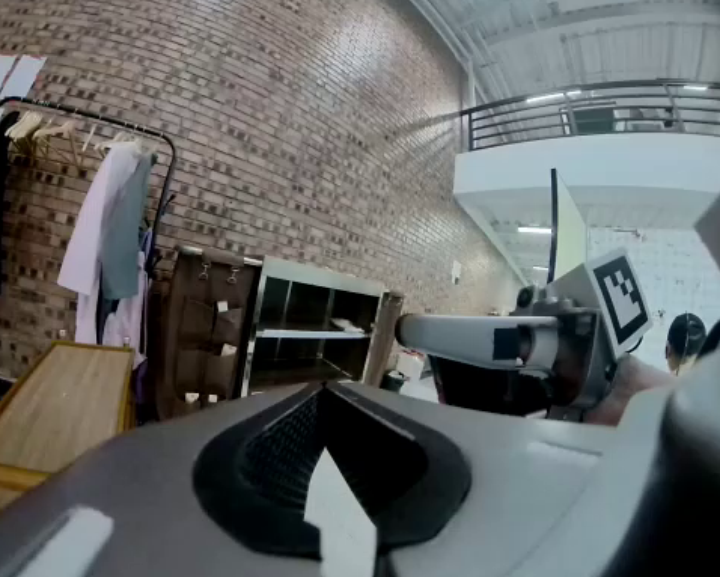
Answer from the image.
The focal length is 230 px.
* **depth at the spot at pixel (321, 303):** 159 cm
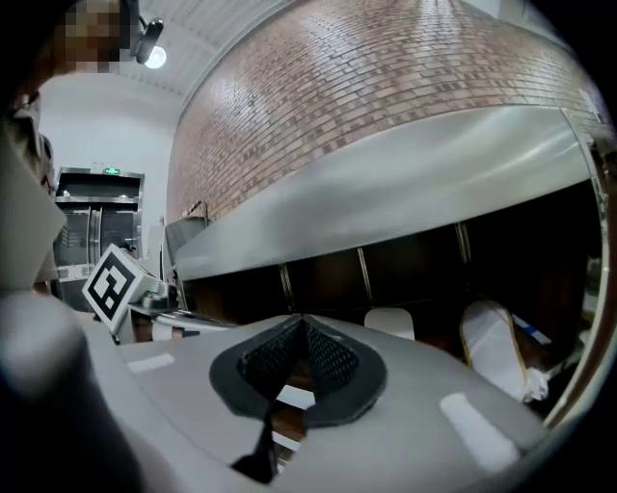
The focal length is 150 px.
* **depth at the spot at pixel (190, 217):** 79 cm
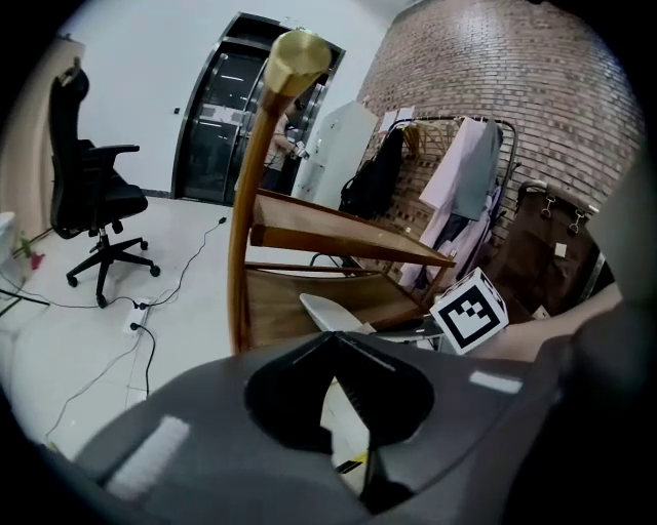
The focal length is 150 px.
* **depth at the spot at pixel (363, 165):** 123 cm
